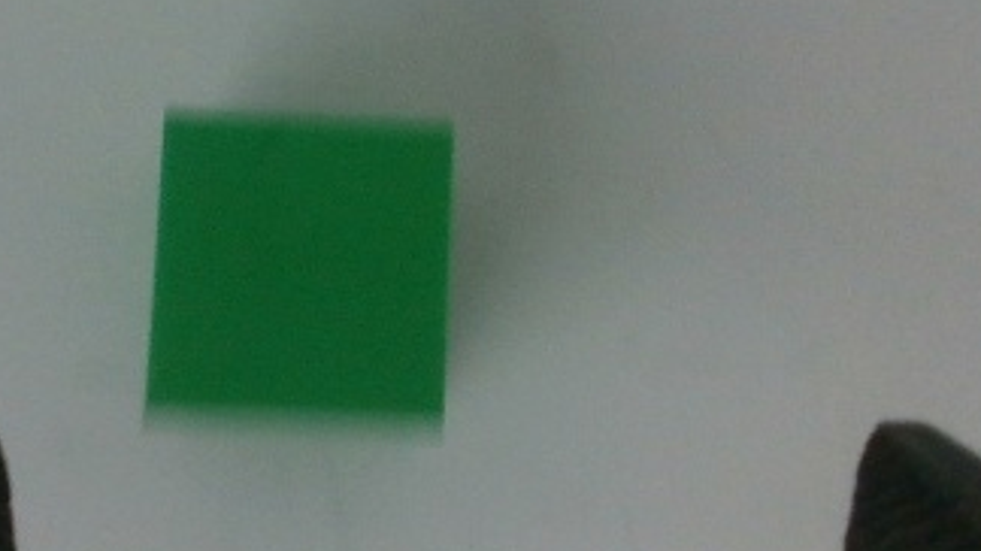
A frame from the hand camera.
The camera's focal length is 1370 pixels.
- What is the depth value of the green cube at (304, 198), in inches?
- It's 9.1 in away.
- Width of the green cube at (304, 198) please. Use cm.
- The green cube at (304, 198): about 4.8 cm.
